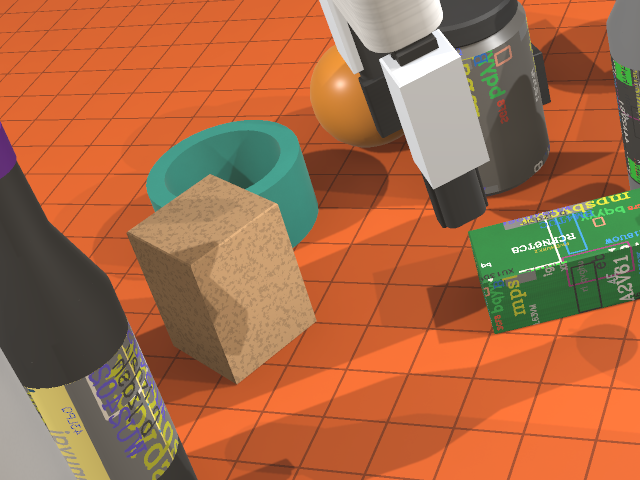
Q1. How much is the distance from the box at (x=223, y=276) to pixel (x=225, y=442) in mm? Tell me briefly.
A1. Somewhere around 88 mm.

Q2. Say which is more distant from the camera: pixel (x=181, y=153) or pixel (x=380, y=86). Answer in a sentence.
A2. Pixel (x=181, y=153) is the farther one.

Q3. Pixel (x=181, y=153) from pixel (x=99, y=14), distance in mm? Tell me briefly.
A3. Somewhere around 375 mm.

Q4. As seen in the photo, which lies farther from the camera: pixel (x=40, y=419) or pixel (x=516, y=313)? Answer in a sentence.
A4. Pixel (x=516, y=313) is farther.

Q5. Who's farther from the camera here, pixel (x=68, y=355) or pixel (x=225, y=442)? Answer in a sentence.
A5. The more distant is pixel (x=225, y=442).

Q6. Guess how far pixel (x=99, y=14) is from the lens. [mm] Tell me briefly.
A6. 1205 mm or so.

